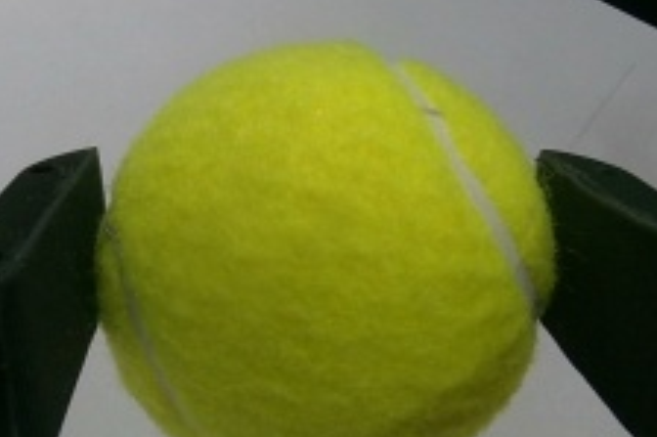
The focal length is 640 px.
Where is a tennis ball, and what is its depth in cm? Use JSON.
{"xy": [324, 256], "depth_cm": 7.8}
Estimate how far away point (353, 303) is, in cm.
7.8
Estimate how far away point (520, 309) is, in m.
0.087
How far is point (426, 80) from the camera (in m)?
0.090
